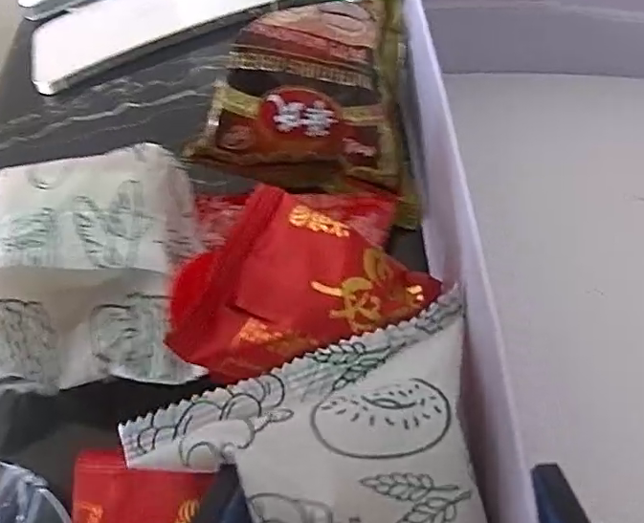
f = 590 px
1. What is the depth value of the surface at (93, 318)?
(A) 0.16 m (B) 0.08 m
A
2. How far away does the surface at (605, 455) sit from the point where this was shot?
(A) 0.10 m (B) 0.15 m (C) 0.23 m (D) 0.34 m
B
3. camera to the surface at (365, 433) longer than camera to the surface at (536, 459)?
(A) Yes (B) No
B
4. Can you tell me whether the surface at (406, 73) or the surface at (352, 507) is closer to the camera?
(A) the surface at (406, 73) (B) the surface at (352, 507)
B
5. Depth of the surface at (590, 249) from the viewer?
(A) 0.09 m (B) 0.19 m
B
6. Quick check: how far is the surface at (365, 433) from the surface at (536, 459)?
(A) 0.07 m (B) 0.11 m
A
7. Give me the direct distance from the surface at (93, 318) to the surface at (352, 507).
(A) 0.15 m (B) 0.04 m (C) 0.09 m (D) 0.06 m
C
